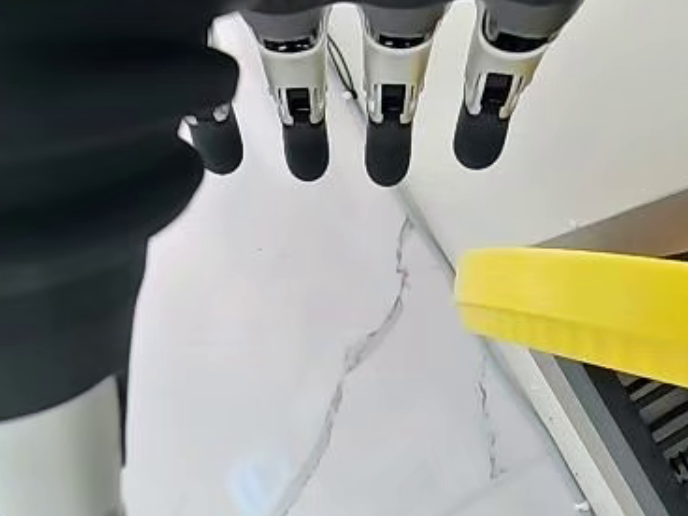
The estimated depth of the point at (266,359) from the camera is 486 mm.
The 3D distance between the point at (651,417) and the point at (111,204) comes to 348 mm.
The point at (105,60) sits 49 mm from the camera.
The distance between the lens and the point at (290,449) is 482 mm.
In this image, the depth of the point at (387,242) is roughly 499 mm.
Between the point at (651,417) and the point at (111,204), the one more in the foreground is the point at (111,204).
